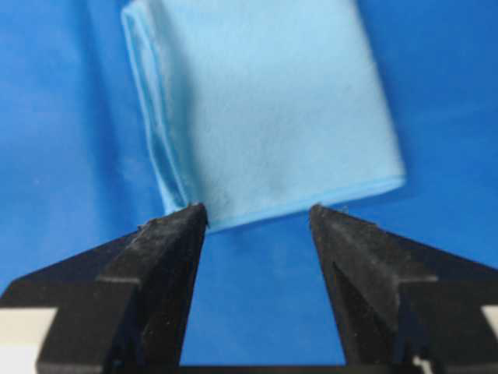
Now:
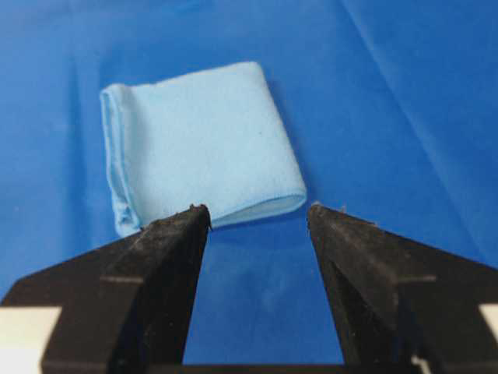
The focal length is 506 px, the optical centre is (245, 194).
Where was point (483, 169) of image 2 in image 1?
out of view
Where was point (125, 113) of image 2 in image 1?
[162, 55]
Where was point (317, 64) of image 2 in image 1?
out of view
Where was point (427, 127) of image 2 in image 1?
out of view
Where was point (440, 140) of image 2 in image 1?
out of view
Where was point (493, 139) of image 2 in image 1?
out of view
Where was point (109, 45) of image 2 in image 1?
out of view
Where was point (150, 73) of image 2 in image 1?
out of view
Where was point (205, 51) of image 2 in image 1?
out of view
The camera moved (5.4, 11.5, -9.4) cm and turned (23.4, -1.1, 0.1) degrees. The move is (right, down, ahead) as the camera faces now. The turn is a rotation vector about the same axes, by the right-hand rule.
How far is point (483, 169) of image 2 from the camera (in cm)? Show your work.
In image 1: out of view, so can't triangulate
Depth by eye: about 39.0 cm
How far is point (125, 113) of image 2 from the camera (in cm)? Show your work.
In image 1: (162, 55)
Lens distortion: small
With the camera's turn undone = (162, 55) rotated by (-23.4, 1.1, -0.1) degrees = (174, 266)
Parallax in y = 266 - 113 = 153 px
Pixels from centre = 266 - 194 = 72 px
Depth = (focal length * move down - pixels from centre * move ahead) / parallax = (506 * 11.5 - 72 * (-9.4)) / 153 = (5819 - (-676.8)) / 153 = 6495.8 / 153 = 42.5 cm
